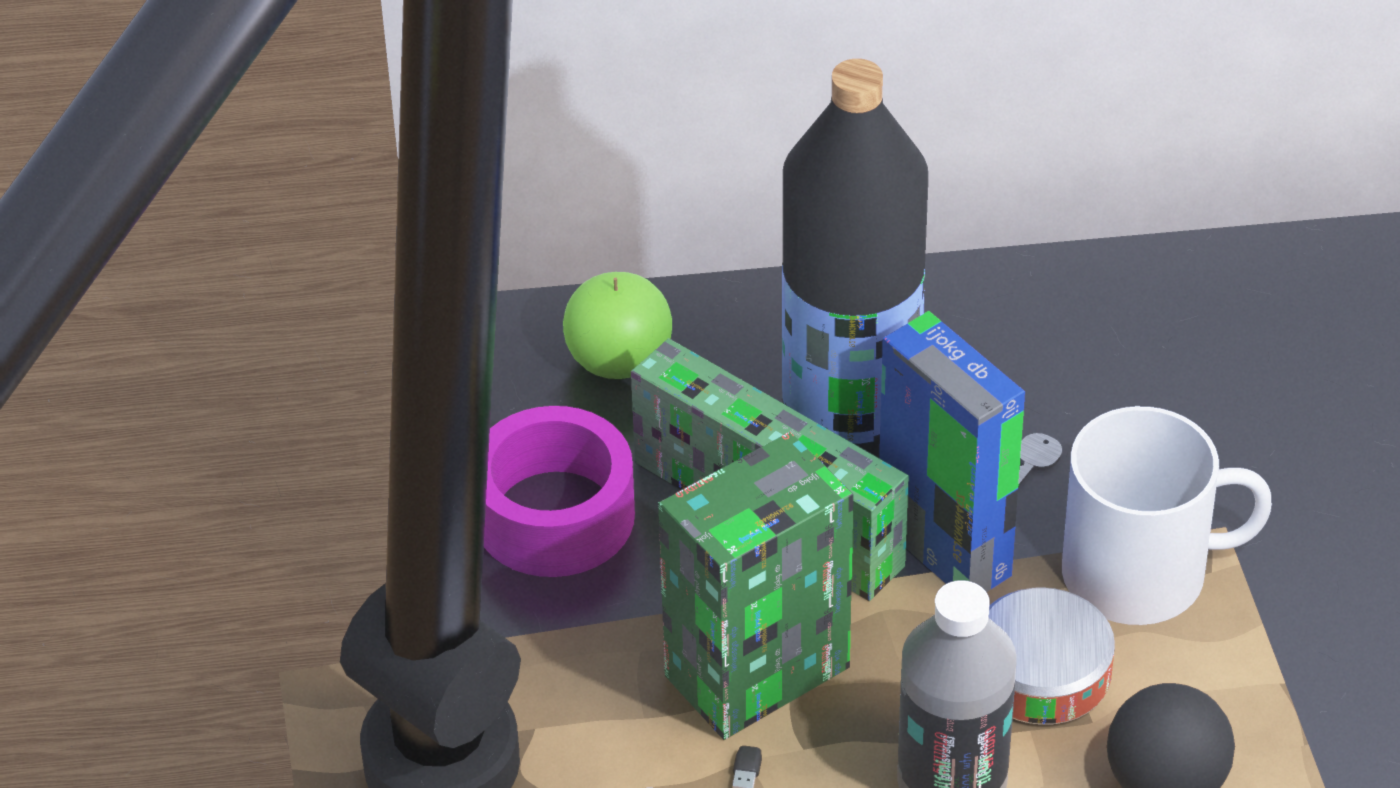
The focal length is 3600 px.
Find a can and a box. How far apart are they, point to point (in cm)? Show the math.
Can: at (1055, 653), depth ≈ 215.8 cm
Box: at (952, 450), depth ≈ 215.2 cm
Difference across the image ≈ 13.7 cm
Depth difference = 215.8 − 215.2 = 0.6 cm
Distance = √(difference across the image² + depth difference²) = √(13.7² + 0.6²) = 13.7 cm
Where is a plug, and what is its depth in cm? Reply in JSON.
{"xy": [746, 766], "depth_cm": 213.8}
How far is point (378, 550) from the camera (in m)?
3.10
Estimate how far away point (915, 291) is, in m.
2.20
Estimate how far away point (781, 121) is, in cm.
261.6
